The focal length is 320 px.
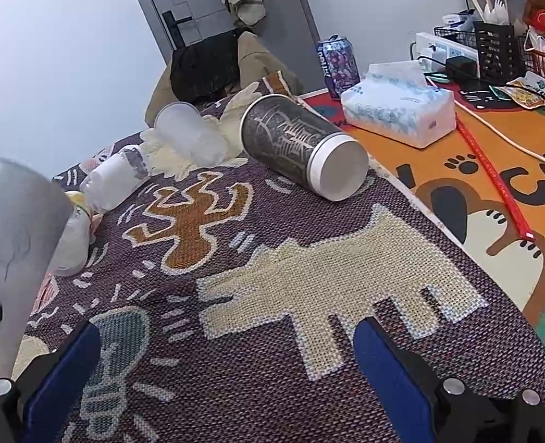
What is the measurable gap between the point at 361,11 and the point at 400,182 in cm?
121.4

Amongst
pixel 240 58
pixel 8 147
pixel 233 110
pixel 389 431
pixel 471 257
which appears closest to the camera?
pixel 389 431

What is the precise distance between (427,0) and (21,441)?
1.138 m

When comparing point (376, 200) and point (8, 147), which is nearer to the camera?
point (376, 200)

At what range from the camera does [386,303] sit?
200 millimetres

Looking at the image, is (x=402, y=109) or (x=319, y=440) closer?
(x=319, y=440)

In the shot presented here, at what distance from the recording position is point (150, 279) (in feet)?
0.934

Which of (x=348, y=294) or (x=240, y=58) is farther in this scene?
(x=240, y=58)

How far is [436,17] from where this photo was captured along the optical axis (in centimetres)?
73.4

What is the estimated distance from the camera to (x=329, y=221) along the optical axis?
287 millimetres

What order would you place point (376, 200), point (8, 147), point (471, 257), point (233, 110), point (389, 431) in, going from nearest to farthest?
point (389, 431)
point (471, 257)
point (376, 200)
point (233, 110)
point (8, 147)

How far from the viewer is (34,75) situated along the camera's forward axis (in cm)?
134.7

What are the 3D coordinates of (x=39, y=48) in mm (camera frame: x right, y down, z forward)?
(-1288, -1023, 1275)

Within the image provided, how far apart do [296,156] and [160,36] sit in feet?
5.410

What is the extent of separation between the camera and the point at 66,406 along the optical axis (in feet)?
0.230

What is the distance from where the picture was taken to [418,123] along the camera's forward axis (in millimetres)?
329

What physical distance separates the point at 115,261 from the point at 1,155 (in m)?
2.010

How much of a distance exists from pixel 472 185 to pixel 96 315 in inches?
15.31

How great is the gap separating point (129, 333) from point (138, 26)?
176.8 cm

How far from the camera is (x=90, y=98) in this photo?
60.78 inches

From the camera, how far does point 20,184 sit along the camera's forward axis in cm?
14.2

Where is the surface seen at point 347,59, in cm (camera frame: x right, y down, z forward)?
(13.9, -28.0, 50.1)

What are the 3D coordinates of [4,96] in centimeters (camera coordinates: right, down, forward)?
(-158.7, -79.4, 132.4)
